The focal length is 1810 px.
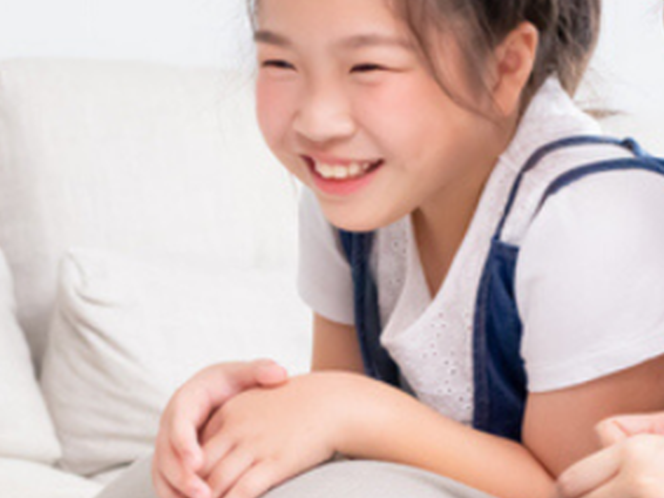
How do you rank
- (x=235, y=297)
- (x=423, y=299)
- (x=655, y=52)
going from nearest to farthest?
(x=423, y=299) < (x=235, y=297) < (x=655, y=52)

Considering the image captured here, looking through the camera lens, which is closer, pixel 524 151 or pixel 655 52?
pixel 524 151

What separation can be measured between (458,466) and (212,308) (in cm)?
100

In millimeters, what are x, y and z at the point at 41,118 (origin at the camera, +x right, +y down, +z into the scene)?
(-376, -168, 2334)

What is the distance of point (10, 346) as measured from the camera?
7.04ft

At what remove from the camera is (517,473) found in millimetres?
1294

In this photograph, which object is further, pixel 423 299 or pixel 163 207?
pixel 163 207

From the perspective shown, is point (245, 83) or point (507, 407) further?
point (245, 83)

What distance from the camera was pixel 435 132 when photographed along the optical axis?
54.2 inches

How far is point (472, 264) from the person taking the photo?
1.40 metres

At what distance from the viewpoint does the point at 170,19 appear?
2747 mm

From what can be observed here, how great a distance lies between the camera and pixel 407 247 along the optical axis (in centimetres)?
154

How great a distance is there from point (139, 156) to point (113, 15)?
391mm

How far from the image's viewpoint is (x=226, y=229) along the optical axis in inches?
95.3

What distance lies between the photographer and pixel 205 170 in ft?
7.98

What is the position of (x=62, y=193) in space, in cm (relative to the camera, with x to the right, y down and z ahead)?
(-35, -7, 234)

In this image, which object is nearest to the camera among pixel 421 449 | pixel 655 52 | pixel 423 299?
pixel 421 449

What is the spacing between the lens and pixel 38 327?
231 centimetres

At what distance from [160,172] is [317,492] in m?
1.36

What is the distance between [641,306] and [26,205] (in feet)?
3.97

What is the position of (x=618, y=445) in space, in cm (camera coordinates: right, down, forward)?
(17, 11, 105)

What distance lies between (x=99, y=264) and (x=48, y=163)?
0.21 meters

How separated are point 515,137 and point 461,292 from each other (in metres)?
0.14
